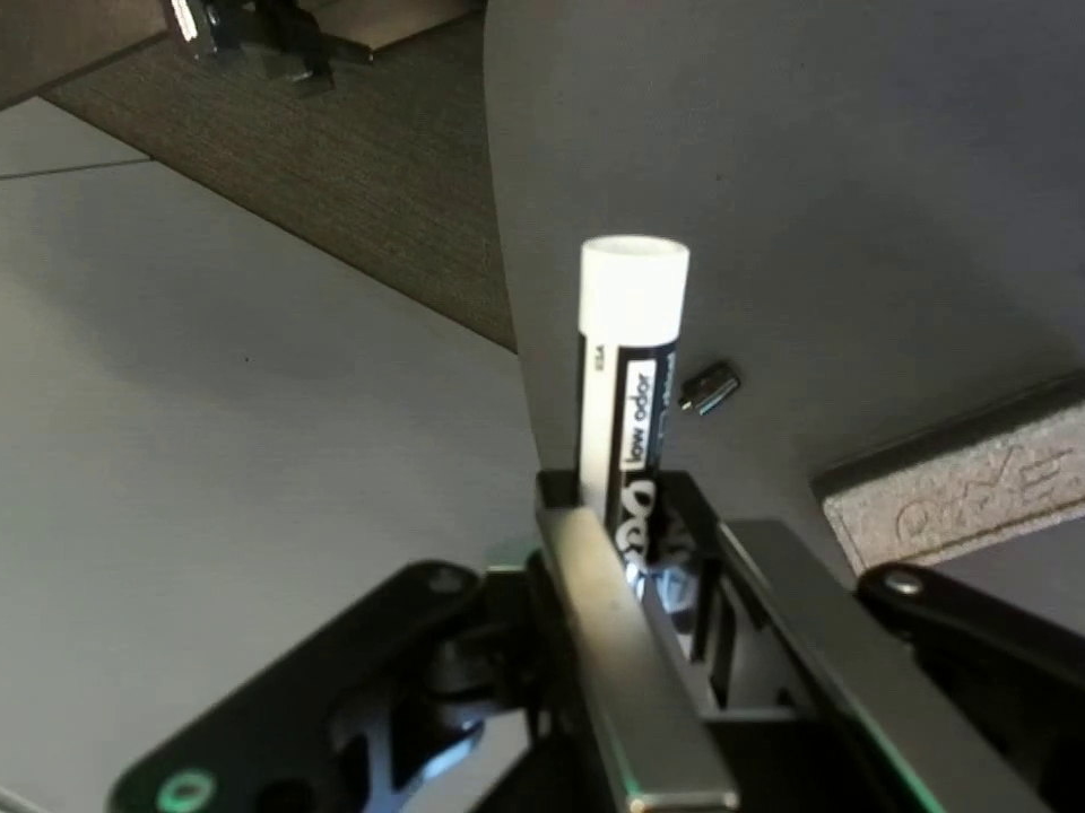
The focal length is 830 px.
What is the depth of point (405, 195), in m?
1.128
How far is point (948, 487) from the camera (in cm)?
36.5
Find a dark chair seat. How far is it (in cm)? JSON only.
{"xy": [870, 271], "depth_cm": 36.5}
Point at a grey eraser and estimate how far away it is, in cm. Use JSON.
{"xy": [996, 487], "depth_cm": 36.2}
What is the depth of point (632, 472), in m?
0.148
